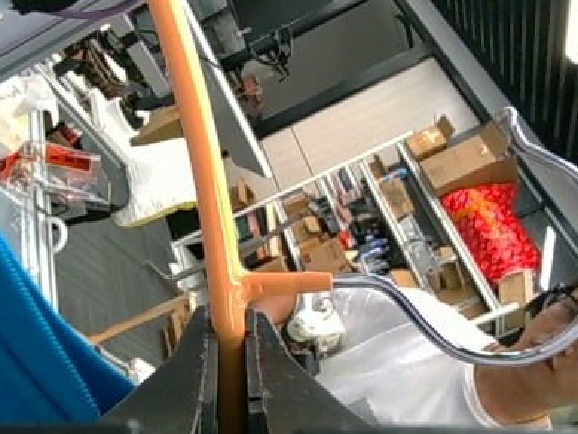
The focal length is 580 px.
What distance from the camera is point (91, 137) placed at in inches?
57.63

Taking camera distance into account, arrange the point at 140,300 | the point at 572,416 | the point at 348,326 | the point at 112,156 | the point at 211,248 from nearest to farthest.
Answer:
1. the point at 211,248
2. the point at 572,416
3. the point at 348,326
4. the point at 112,156
5. the point at 140,300

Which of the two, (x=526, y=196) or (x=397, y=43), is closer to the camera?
(x=526, y=196)

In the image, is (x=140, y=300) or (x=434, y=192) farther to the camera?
(x=434, y=192)

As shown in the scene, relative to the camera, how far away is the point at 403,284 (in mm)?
3959

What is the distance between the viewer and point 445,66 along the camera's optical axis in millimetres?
4758

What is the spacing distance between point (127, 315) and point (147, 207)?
1.30 metres

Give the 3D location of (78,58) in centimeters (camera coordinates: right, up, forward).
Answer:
(-55.5, 41.6, 149.9)

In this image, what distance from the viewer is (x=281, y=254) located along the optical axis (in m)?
4.23

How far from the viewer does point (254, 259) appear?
13.900ft

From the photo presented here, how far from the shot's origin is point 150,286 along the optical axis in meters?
3.73

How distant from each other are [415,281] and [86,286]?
2173 millimetres

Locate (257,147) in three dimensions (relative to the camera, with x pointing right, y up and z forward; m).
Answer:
(-0.057, 0.123, 1.046)

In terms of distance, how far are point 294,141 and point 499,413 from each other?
13.143 feet

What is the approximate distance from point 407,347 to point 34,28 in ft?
2.48

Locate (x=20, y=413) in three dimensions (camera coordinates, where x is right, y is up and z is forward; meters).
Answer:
(-0.056, -0.041, 0.115)

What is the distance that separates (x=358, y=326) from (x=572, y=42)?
312.2cm

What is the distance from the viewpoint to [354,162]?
4461 mm

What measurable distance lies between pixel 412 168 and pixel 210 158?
14.201ft

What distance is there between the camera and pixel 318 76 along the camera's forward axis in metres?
5.00

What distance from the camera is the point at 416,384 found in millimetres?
933

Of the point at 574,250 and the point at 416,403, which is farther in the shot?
the point at 574,250

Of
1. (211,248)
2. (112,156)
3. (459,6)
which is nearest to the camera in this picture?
(211,248)
